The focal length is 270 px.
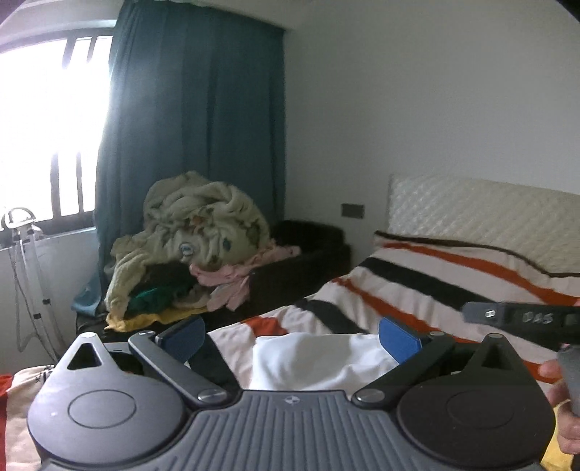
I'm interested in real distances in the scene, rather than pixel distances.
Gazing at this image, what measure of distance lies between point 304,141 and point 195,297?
1.353 metres

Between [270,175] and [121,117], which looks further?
[270,175]

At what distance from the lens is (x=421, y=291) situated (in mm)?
892

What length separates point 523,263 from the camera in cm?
76.5

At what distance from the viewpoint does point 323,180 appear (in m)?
1.845

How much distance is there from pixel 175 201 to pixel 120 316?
0.704m

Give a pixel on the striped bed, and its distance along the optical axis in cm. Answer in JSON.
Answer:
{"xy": [435, 286], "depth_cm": 87.5}

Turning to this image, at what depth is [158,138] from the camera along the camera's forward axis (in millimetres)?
1468

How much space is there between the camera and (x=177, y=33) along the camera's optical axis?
1.308 m

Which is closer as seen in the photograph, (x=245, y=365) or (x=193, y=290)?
(x=245, y=365)

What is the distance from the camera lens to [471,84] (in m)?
0.924

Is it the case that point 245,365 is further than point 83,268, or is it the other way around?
point 83,268

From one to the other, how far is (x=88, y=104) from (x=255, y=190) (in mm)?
1458

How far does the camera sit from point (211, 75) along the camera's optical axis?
158.7 centimetres

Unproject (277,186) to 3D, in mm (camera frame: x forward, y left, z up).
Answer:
(2122, 136, 512)

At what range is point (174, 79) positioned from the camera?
4.659 ft

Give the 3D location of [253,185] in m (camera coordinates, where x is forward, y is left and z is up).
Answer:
(2.004, 0.315, 0.492)

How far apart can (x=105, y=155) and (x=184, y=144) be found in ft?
1.831
